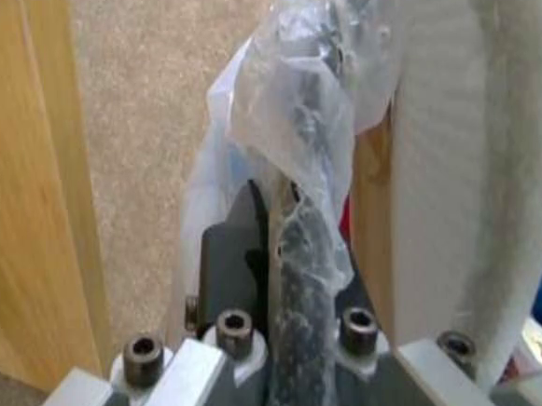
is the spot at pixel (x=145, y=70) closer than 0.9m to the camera Yes
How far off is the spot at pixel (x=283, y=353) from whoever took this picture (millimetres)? Approx. 102mm
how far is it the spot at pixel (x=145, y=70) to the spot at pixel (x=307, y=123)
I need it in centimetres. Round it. Approx. 62cm
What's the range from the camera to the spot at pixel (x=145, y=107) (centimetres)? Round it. Approx. 66cm
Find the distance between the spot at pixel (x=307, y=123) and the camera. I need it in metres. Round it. Approx. 0.12m
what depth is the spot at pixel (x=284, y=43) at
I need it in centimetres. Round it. Approx. 12cm
